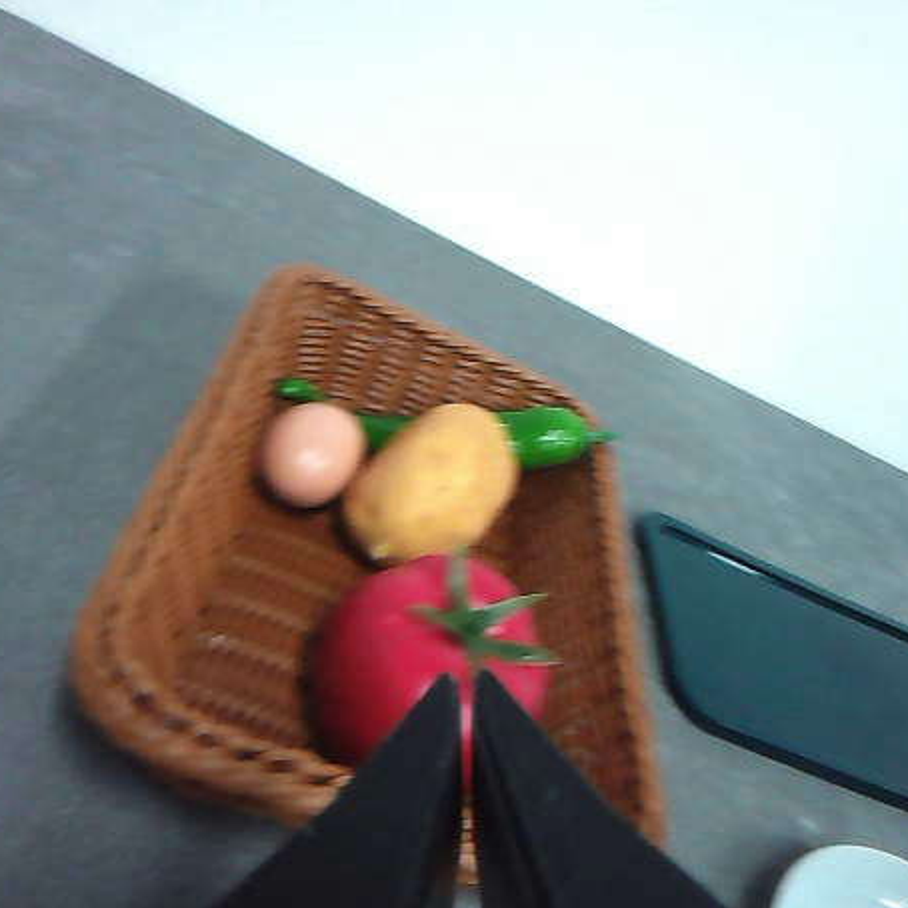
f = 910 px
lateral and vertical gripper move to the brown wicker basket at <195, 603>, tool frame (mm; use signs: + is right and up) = (-100, -87)
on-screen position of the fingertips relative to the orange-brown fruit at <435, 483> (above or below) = below
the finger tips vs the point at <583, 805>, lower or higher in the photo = higher
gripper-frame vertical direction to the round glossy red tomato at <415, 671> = down
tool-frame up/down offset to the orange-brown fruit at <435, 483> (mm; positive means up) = -59
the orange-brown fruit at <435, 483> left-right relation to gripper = left
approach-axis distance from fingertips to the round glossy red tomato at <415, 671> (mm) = 141
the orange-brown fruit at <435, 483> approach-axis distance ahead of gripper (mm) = 241
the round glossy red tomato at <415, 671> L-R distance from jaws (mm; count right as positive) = -17
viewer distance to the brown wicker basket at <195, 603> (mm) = 331
